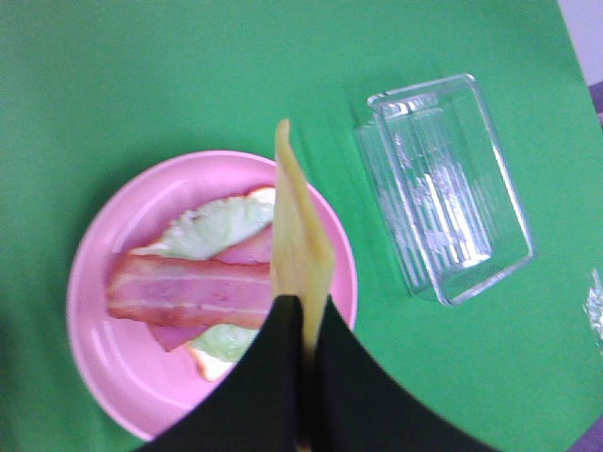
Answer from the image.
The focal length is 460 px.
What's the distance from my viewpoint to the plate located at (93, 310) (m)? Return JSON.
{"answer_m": 0.300}

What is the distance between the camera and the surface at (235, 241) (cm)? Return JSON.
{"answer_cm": 33.8}

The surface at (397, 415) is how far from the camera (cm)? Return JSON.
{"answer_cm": 6.7}

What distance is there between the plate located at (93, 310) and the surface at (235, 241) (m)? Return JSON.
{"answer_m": 0.101}

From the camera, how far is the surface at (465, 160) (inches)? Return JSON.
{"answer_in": 19.8}

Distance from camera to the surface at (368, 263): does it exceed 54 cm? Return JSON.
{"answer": false}

